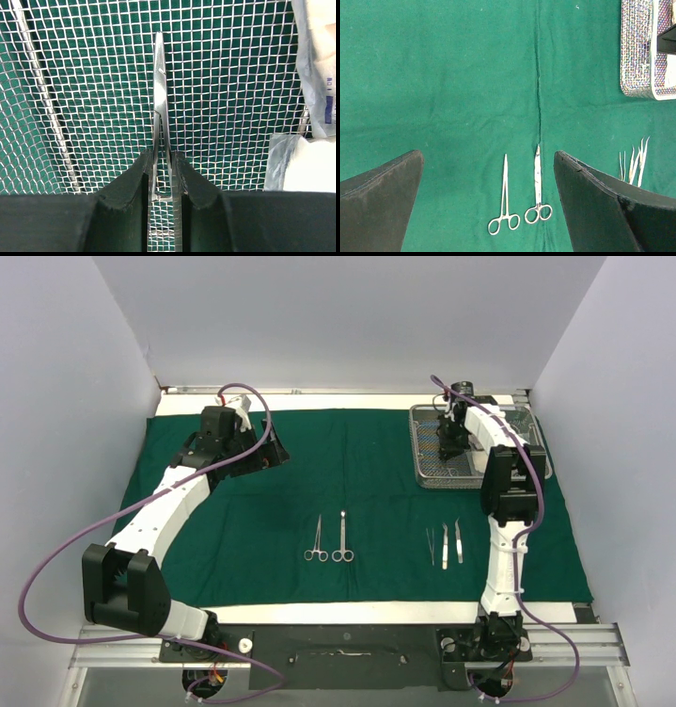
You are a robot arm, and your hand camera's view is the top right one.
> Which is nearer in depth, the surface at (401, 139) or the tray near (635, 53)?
Pretty sure it's the surface at (401, 139).
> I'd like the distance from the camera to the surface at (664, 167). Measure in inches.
Estimated at 22.6in.
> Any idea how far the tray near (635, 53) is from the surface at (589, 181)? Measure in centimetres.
Close to 41.1cm.
